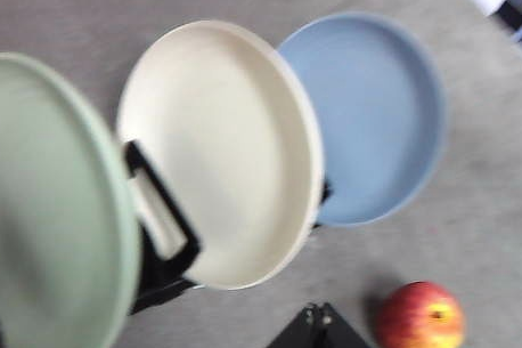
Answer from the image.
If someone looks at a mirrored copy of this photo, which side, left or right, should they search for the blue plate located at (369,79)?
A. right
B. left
B
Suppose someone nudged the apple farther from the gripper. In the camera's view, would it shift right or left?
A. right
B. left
A
